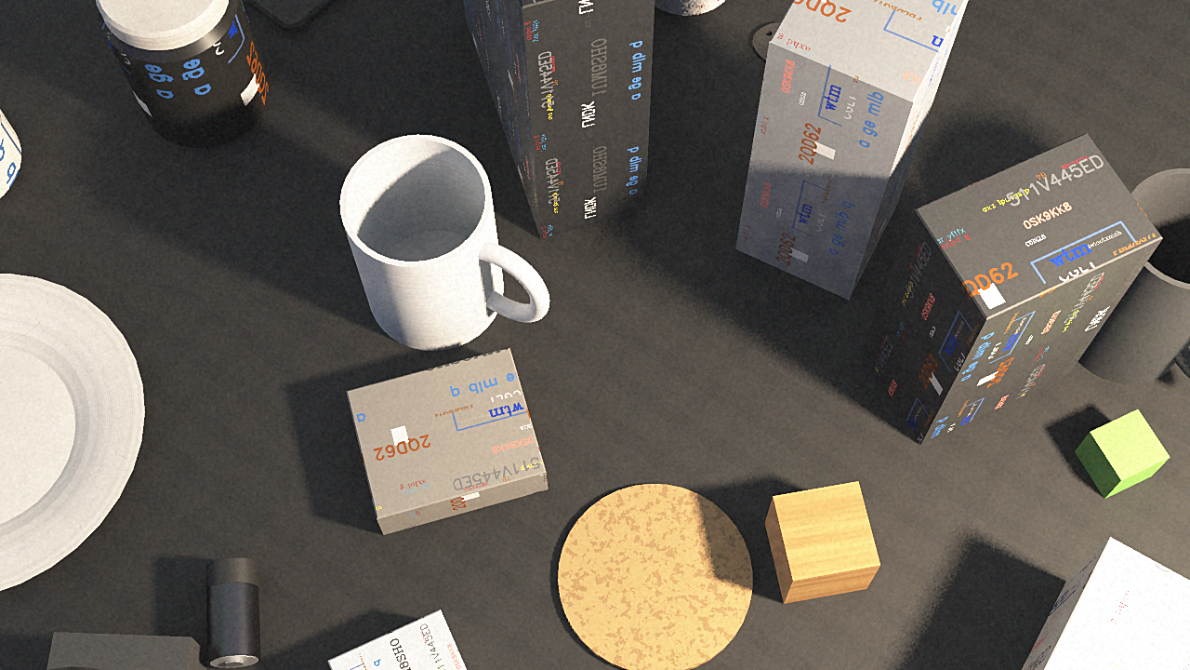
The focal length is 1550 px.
Out of the box located at [840, 130] and the surface at [959, 73], which is closer in?
Answer: The box located at [840, 130]
Tell me how far into the scene the battery located at [232, 612] sits, measured from the camera.
Answer: 30.1 inches
Along the optical axis, what's the offset from the surface at [892, 143] to the surface at [1180, 450]?
Answer: 4.3 inches
the camera and the block located at [1121, 453] less than 60 inches apart? Yes or no?
Answer: Yes
Could you estimate how far the surface at [839, 308] is from the camera?
Answer: 33.9 inches
